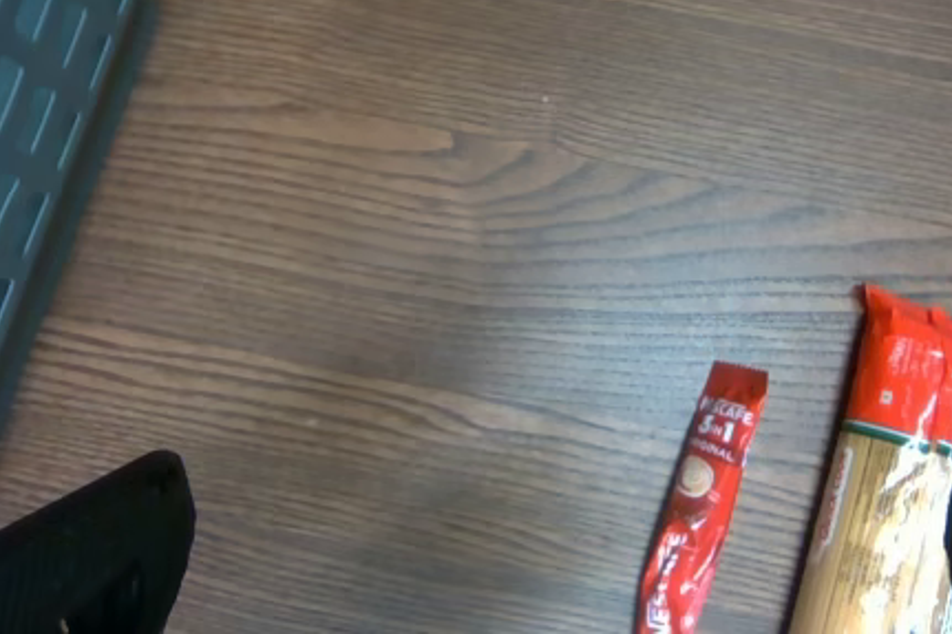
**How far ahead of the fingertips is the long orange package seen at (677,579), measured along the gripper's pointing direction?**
5.5 inches.

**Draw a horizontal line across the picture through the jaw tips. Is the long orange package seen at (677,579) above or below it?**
Below.

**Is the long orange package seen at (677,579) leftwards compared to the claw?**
no

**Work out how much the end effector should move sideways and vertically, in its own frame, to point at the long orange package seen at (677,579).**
Right 2.0 inches; down 7.6 inches.

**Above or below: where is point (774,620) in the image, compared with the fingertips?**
Below.

